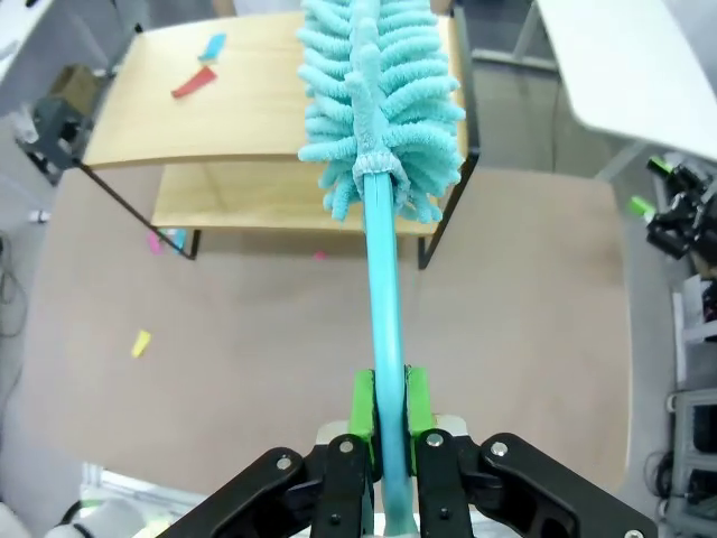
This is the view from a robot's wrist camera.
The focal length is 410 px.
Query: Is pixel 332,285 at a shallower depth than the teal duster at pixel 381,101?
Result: no
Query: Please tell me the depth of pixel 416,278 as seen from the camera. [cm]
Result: 66.7 cm
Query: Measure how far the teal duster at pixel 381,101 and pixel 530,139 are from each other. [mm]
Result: 1783 mm
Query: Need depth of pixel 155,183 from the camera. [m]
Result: 0.718 m
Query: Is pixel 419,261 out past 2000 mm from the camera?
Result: no
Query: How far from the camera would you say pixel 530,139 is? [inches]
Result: 65.1 in
